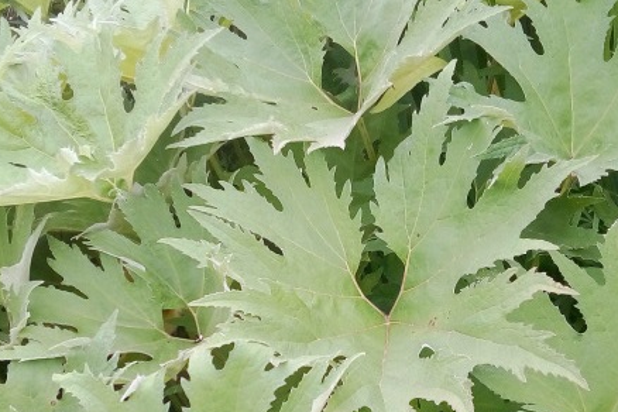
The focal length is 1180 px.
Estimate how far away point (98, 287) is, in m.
1.047
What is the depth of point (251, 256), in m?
0.917
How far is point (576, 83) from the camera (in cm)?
101.1
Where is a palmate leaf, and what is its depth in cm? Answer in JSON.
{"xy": [426, 251], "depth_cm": 93.7}
